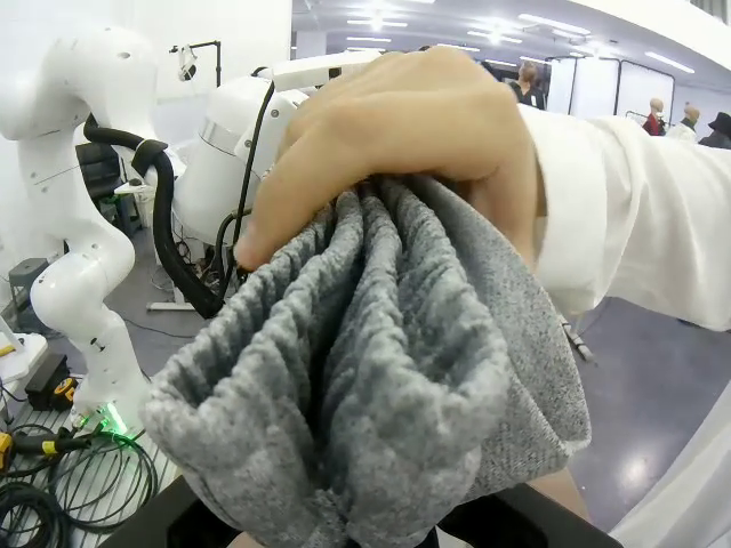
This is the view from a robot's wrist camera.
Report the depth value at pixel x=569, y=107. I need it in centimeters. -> 502.1 centimeters
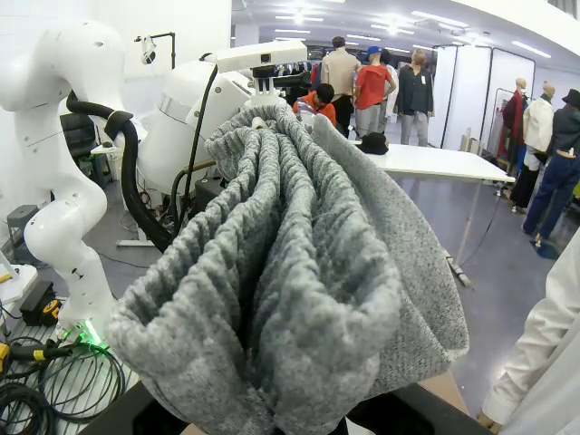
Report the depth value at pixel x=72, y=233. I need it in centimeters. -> 60.0 centimeters
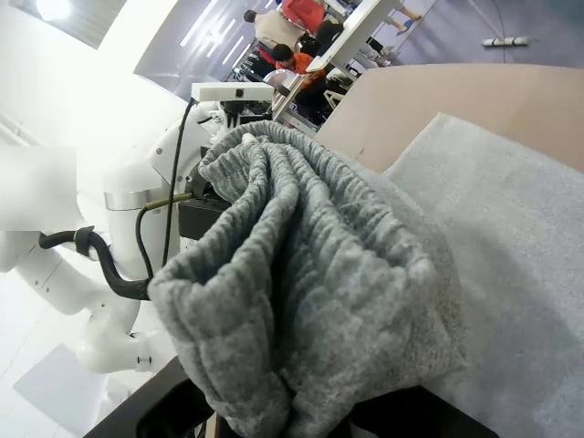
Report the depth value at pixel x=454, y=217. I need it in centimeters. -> 22.3 centimeters
